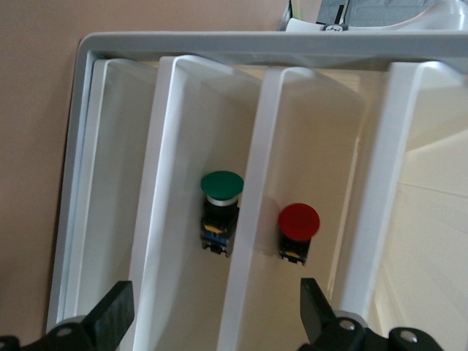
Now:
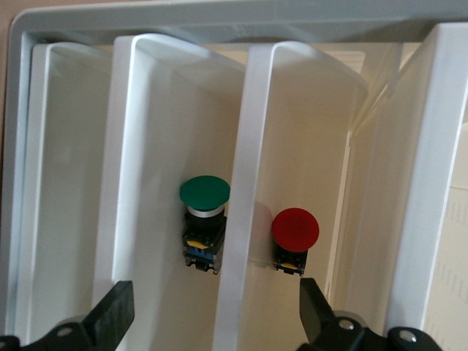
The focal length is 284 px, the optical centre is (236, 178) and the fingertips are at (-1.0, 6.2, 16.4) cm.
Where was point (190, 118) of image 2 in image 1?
[212, 122]
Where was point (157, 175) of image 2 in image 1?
[184, 169]
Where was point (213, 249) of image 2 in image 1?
[227, 234]
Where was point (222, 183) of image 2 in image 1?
[237, 177]
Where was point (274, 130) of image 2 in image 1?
[282, 137]
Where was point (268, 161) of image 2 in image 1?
[275, 163]
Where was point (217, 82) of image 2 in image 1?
[236, 93]
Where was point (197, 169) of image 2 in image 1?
[216, 164]
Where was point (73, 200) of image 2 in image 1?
[116, 187]
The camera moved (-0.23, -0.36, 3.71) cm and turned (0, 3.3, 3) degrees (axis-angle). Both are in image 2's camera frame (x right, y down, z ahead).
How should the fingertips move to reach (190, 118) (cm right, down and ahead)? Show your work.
Same point in image 1: (212, 122)
Lens distortion: small
Corrected for the turn = (212, 122) rotated by (0, -3.3, -3) degrees = (193, 123)
Parallax in y = 123 − 118 = 5 px, too small to triangulate
Depth by eye ≈ 20.5 cm
Right of the camera = (x − centre x) × depth / focal length = (190 − 236) × 20.5 / 284 = -3.3 cm
Down from the camera = (y − centre y) × depth / focal length = (118 − 178) × 20.5 / 284 = -4.3 cm
Offset = (right, down, depth) − fingertips = (-3.3, -4.3, 20.5) − (-1.0, 6.2, 16.4) = (-2.3, -10.5, 4.1) cm
Would closing now pinch that exact spot? no
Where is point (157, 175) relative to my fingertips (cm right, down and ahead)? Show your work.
Same point in image 1: (184, 169)
Lens distortion: small
Corrected for the turn = (184, 169) rotated by (0, -3.3, -3) degrees = (166, 172)
Parallax in x = 166 − 157 = 9 px, too small to triangulate
Depth by eye ≈ 17.9 cm
Right of the camera = (x − centre x) × depth / focal length = (157 − 236) × 17.9 / 284 = -5.0 cm
Down from the camera = (y − centre y) × depth / focal length = (175 − 178) × 17.9 / 284 = -0.2 cm
Offset = (right, down, depth) − fingertips = (-5.0, -0.2, 17.9) − (-1.0, 6.2, 16.4) = (-4.0, -6.4, 1.5) cm
Would closing now pinch that exact spot? no
